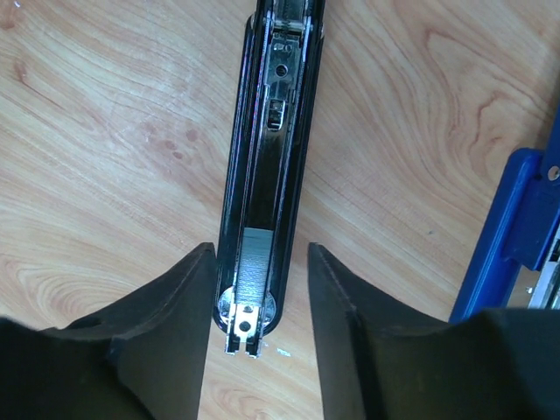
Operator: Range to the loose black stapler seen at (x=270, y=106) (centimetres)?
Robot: 13.8 centimeters.
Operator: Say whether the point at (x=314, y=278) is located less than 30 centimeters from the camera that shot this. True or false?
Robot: True.
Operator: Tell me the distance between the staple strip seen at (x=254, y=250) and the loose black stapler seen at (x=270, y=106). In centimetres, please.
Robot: 5.7 centimeters.
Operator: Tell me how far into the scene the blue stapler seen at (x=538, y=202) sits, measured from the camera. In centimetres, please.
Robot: 16.4 centimeters.
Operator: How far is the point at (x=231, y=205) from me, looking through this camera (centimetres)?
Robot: 15.6 centimeters.
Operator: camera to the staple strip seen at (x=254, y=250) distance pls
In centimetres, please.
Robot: 15.3 centimeters.
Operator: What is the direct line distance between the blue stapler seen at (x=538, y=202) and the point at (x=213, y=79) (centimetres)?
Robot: 14.9 centimeters.
